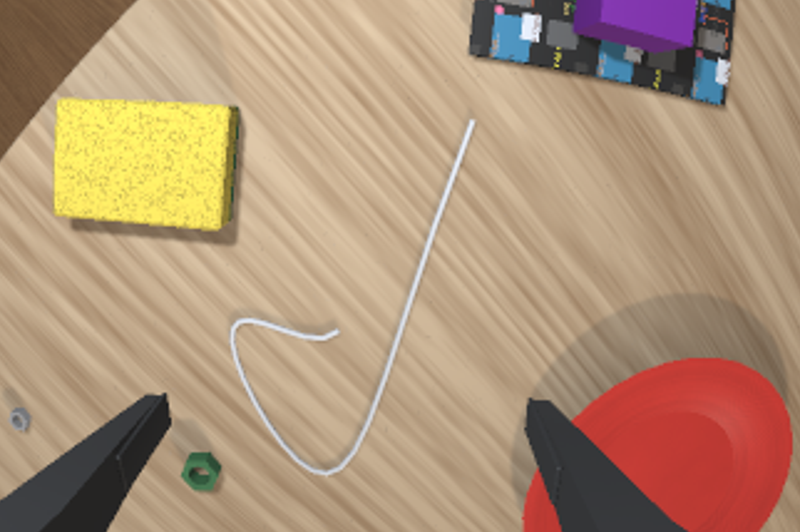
<question>how far forward must the claw go to be level with the nut at (16, 418)
Roughly is fine. Answer in a sentence.</question>
<answer>The nut at (16, 418) lies ahead of the gripper tips, along the gripper axis, by 26 centimetres.</answer>
<question>Side offset from my fingertips to the plate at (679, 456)? Roughly is fine. Answer in a sentence.</question>
<answer>To be in line with the plate, the fingertips should slide 24 centimetres to the right.</answer>
<question>For a student exercise: find the displacement, in the gripper frame, from the fingertips to the nut at (207, 466). Roughly is fine. Answer in a sentence.</question>
<answer>For the tool tip to get to the nut at (207, 466), move it 12 centimetres to the left, 18 centimetres down and 25 centimetres forward.</answer>
<question>Is the block at (634, 11) at a distance of less than 60 centimetres from the tips of the gripper fingers? True or false?</question>
<answer>true</answer>
